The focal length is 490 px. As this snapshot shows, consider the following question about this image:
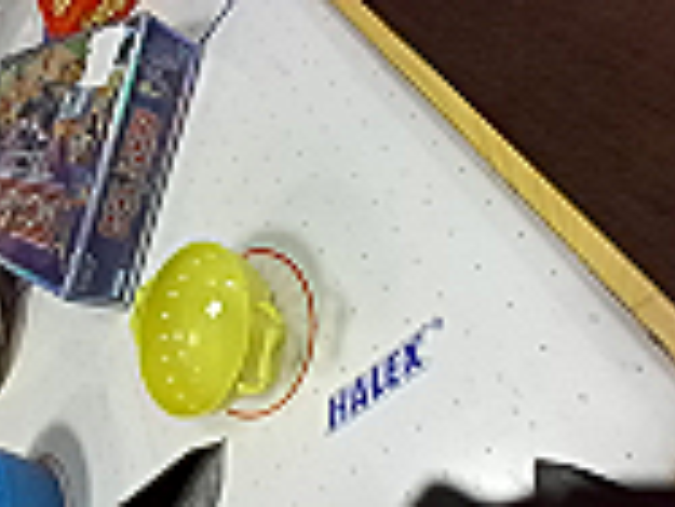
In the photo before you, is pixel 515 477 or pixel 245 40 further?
pixel 245 40

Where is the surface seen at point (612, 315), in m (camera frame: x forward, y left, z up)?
(0.219, -0.118, -0.027)

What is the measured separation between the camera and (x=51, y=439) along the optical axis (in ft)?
1.63

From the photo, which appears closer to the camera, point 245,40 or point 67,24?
point 245,40

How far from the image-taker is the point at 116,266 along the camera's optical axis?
0.43 metres

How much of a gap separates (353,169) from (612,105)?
83.9cm

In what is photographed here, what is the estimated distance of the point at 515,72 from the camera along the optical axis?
1085 millimetres

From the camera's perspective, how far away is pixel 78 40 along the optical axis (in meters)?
0.49

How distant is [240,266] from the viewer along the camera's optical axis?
301mm

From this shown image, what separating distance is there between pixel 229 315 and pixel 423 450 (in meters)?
0.17

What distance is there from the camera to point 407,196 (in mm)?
296

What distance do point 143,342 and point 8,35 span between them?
0.86 m

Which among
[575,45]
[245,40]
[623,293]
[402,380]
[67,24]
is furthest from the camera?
[575,45]

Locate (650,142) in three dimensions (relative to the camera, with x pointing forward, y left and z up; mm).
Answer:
(909, -554, 197)

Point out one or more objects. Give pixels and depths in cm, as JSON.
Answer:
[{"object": "yellow-green bowl", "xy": [202, 326], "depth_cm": 36.3}]

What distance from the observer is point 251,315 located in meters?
0.28

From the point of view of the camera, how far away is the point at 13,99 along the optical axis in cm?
58.8

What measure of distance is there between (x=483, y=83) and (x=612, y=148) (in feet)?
1.05
